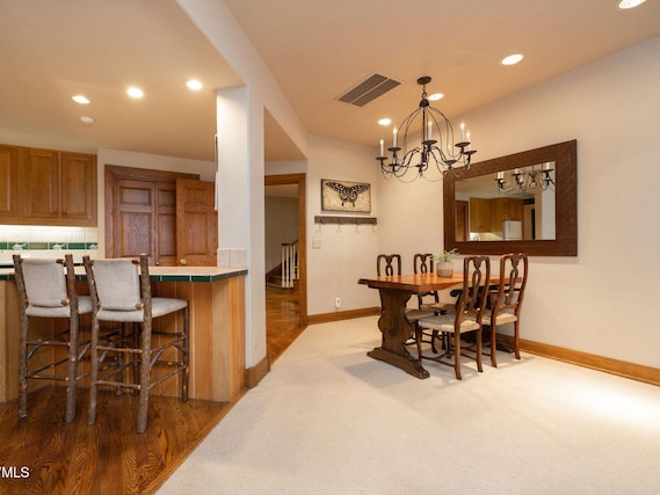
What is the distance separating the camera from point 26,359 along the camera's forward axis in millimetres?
1852

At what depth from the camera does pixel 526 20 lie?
7.32 ft

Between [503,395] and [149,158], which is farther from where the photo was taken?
[149,158]

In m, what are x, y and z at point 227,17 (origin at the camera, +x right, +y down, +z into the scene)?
(-0.67, -1.50, 1.98)

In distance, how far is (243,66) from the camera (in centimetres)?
222

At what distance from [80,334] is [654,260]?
4402 mm

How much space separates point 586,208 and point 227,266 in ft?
10.3

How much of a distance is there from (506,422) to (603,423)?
1.85 ft

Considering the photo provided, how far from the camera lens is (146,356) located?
5.56ft

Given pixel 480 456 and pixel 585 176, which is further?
pixel 585 176

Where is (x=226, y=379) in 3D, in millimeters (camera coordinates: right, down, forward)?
(-708, 900, 2060)

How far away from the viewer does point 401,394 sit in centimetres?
223

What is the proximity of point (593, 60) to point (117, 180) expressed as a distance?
532 cm

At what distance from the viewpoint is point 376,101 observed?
340 cm

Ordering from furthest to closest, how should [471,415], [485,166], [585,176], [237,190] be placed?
[485,166]
[585,176]
[237,190]
[471,415]

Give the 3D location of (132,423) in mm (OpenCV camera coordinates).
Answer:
(-1173, 1045, 1769)

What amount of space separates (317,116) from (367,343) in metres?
2.74

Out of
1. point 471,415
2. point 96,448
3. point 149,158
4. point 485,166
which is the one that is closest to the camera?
point 96,448

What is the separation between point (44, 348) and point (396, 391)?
8.59 ft

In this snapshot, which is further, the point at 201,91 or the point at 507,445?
the point at 201,91

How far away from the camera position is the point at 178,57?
1962 millimetres

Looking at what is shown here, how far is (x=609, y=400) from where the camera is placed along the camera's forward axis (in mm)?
2184

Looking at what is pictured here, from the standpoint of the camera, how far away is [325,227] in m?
4.38
